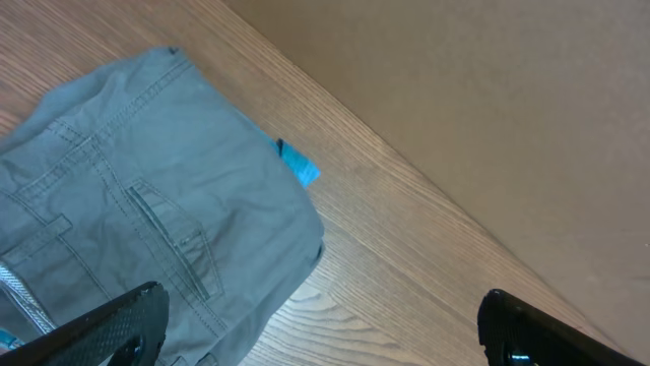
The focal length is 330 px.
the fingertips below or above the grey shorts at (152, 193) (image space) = below
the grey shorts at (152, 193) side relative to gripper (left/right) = left
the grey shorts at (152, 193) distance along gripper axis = 18.9 centimeters
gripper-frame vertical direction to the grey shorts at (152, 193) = down
